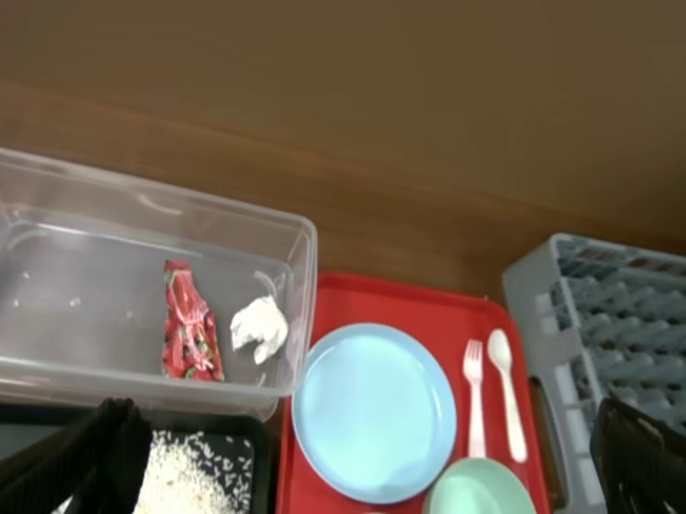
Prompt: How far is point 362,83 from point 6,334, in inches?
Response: 18.0 inches

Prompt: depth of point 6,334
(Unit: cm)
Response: 44.0 centimeters

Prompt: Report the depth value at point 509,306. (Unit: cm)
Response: 63.1 centimeters

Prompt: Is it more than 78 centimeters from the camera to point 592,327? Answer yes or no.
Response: no

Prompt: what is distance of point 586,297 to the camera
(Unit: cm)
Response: 64.1 centimeters

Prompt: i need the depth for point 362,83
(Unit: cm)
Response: 57.0 centimeters

